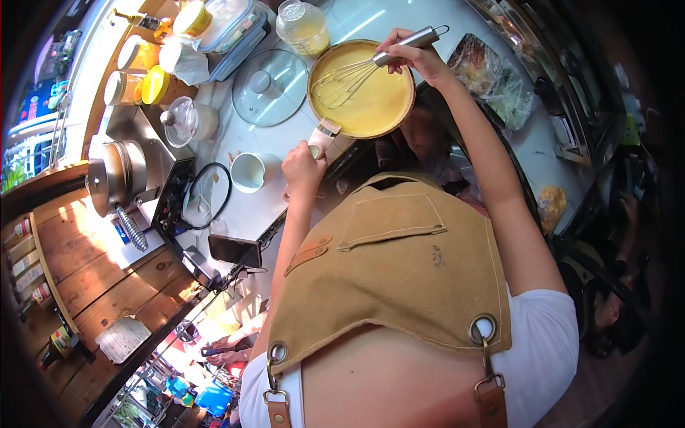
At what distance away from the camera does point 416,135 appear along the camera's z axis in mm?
777

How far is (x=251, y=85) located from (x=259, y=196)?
26.5cm

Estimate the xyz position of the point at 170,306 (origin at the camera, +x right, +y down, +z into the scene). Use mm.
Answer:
(-471, 268, 449)

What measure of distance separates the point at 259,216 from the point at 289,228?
0.15 meters

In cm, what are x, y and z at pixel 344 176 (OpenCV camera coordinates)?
(4.3, -20.4, 126.7)

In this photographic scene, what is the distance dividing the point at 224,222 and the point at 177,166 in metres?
0.20

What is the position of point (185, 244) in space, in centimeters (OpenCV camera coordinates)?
(-49.2, 10.6, 58.8)

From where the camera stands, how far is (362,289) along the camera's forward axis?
6.95 inches

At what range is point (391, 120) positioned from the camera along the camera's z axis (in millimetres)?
405

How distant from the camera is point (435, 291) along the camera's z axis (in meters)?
0.15

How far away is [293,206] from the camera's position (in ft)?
1.33

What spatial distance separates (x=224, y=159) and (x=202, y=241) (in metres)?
0.27

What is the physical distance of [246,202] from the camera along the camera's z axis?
51.4cm

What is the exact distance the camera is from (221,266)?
1.936 feet

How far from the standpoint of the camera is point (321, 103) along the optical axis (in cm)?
41.0

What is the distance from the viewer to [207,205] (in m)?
0.54

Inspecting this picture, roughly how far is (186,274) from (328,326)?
0.62 metres
